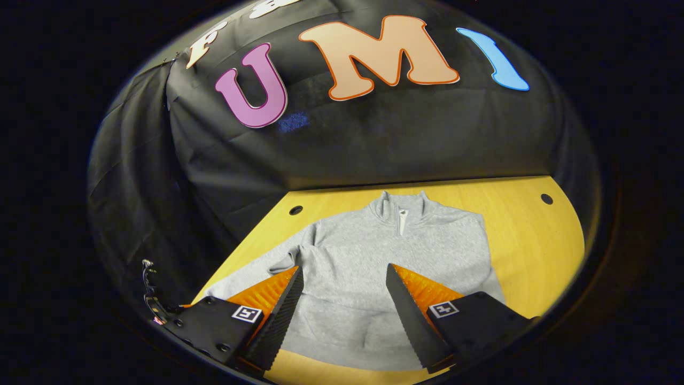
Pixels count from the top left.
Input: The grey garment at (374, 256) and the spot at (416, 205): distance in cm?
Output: Approximately 18.2 centimeters.
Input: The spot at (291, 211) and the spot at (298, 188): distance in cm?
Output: Approximately 11.6 centimeters.
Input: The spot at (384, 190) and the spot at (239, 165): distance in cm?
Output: Approximately 55.2 centimeters.
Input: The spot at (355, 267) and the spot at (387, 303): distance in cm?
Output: Approximately 12.2 centimeters.
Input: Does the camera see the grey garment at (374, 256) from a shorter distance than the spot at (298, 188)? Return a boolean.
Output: True
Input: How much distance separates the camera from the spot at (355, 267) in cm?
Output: Approximately 33.1 centimeters.
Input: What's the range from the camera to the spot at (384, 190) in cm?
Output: Approximately 50.6 centimeters.
